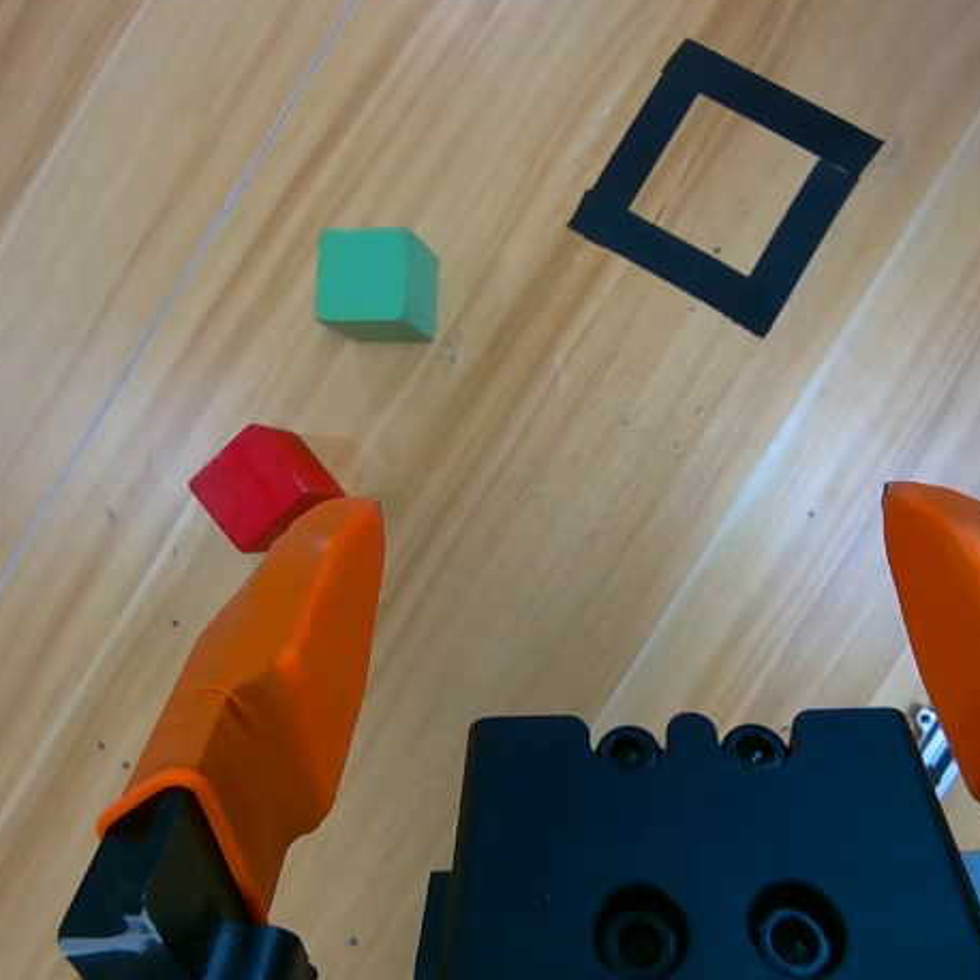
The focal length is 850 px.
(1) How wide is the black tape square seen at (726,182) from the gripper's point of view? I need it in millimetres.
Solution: Approximately 101 mm.
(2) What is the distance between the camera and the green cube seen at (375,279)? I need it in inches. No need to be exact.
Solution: The camera is 14 in from the green cube seen at (375,279).
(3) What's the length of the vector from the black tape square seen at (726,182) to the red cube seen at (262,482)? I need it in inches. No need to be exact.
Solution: ~9 in
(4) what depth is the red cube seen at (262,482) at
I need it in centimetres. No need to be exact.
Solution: Roughly 35 cm from the viewpoint.
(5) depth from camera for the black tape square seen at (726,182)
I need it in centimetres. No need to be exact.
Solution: It's 38 cm away.
